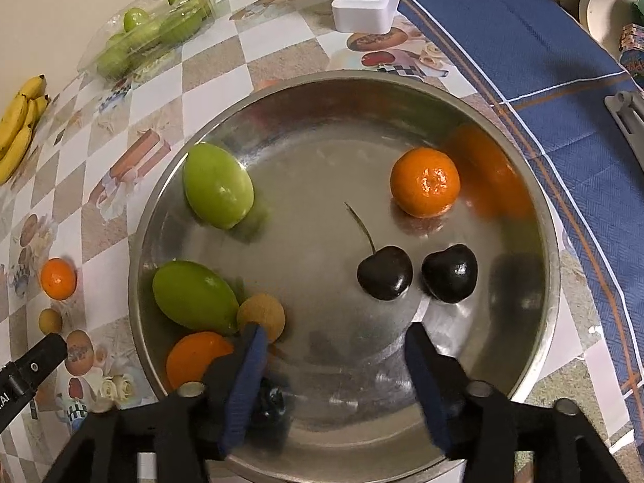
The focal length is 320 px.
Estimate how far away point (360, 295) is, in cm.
16.9
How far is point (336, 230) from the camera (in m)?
0.182
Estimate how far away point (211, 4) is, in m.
0.262
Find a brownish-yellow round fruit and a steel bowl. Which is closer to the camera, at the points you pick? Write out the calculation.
Brownish-yellow round fruit: at (260, 309), depth ≈ 15.4 cm
Steel bowl: at (317, 142), depth ≈ 19.7 cm
Compare the depths: 15.4 < 19.7
Closer: brownish-yellow round fruit
